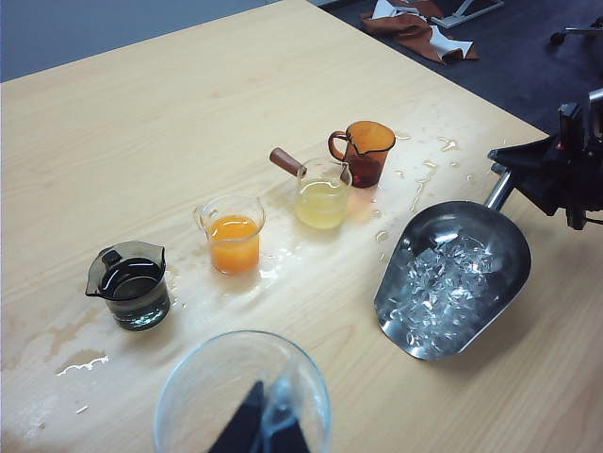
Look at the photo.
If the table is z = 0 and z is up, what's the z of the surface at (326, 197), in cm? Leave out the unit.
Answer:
2.8
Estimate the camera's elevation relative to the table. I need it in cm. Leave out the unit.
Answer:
36.7
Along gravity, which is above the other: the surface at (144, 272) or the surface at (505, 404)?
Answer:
surface at (144, 272)
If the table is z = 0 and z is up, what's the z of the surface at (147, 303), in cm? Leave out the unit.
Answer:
3.6
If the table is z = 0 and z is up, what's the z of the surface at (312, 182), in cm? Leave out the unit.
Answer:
3.2
